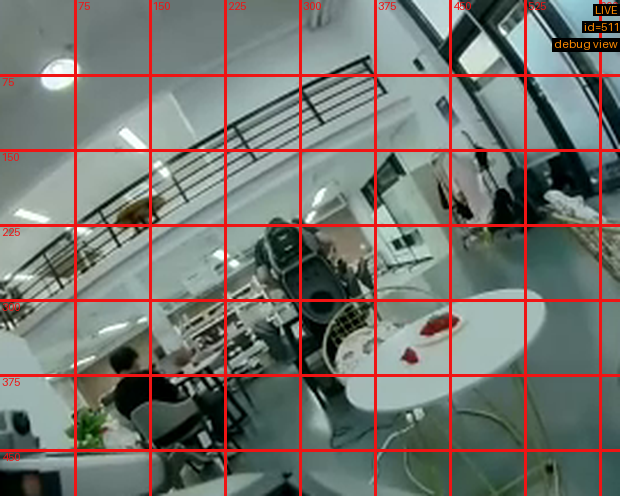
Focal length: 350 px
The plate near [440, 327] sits 81 cm from the camera.
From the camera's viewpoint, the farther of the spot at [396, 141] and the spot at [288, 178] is the spot at [396, 141].
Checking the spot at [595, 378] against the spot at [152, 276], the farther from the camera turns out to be the spot at [152, 276].
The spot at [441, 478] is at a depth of 112 cm.
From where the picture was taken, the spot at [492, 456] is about 110 cm away.
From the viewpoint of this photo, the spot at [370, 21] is 523 cm away.
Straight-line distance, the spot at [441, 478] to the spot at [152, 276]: 504 cm.
